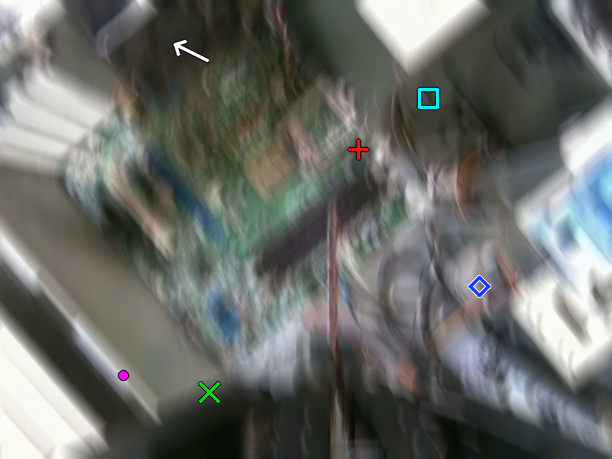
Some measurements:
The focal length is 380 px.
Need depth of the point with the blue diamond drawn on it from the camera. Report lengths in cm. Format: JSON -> {"estimate_cm": 32.0}
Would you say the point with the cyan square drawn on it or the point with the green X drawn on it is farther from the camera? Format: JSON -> {"estimate": "point with the cyan square drawn on it"}
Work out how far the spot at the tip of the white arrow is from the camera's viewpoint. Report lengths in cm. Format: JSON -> {"estimate_cm": 26.2}
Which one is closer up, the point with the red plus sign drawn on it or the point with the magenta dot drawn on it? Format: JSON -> {"estimate": "point with the magenta dot drawn on it"}
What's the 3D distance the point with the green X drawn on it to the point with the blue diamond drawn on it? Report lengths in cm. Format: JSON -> {"estimate_cm": 27.7}
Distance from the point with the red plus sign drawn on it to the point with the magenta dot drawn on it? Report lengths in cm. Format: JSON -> {"estimate_cm": 26.4}
